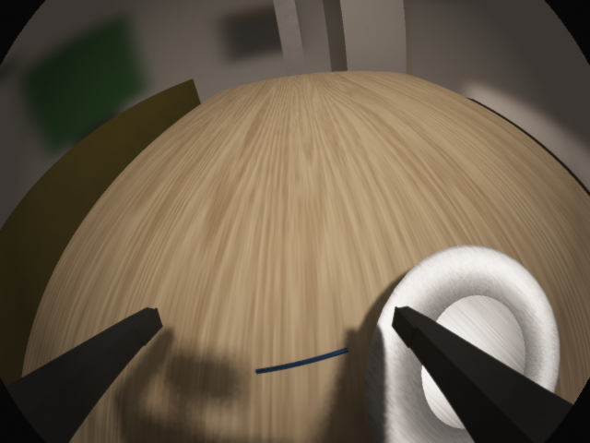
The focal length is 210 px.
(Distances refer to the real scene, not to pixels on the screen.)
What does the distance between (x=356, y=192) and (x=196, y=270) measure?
0.518 ft

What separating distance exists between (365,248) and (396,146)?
0.587 feet

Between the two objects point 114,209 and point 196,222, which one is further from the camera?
point 114,209

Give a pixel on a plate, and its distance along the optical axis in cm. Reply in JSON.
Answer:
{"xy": [475, 313], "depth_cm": 8.9}

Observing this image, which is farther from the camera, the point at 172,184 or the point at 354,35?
the point at 354,35

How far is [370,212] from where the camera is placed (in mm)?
169

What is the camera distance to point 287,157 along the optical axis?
0.836 feet

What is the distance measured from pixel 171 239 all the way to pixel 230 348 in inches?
4.99

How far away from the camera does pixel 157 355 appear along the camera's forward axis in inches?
4.04

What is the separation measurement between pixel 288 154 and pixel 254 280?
176 millimetres

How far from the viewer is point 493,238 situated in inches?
4.90

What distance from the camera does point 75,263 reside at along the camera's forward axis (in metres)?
0.180

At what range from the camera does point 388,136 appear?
10.56 inches

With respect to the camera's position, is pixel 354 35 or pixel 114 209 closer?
pixel 114 209

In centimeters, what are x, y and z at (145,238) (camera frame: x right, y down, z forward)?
(-16.8, 1.9, 19.0)

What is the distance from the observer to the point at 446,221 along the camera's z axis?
0.148 metres

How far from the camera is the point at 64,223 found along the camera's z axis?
28.8 cm

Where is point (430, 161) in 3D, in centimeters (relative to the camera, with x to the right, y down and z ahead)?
(16.8, -7.5, 21.3)
